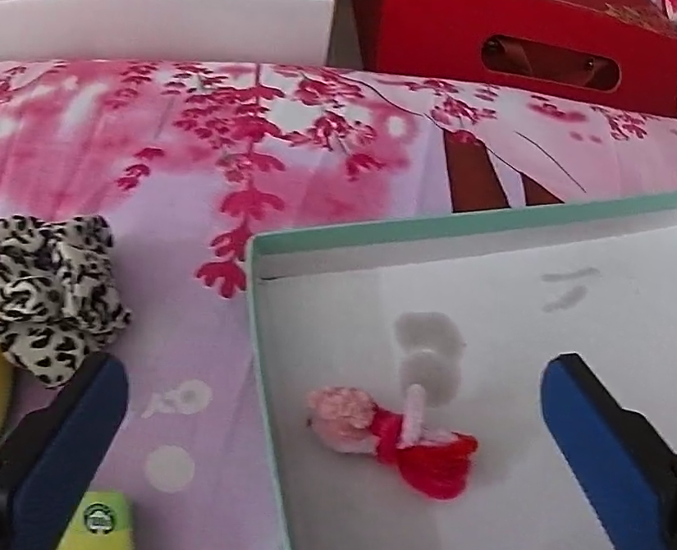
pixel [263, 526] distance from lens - 16.5 cm
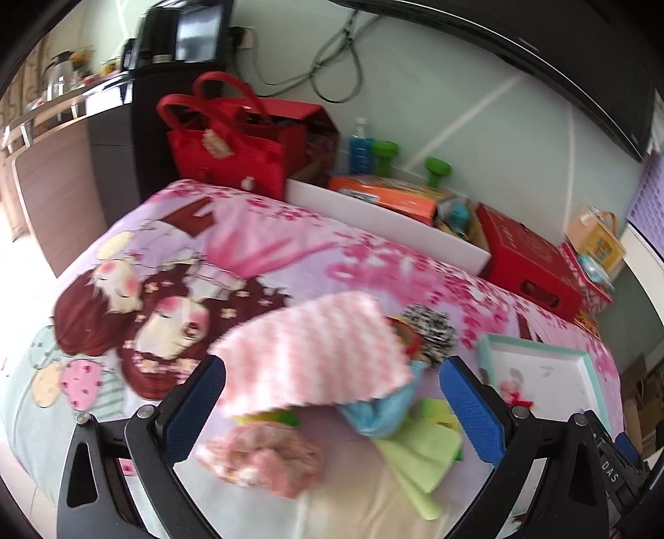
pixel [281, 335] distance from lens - 18.3 cm
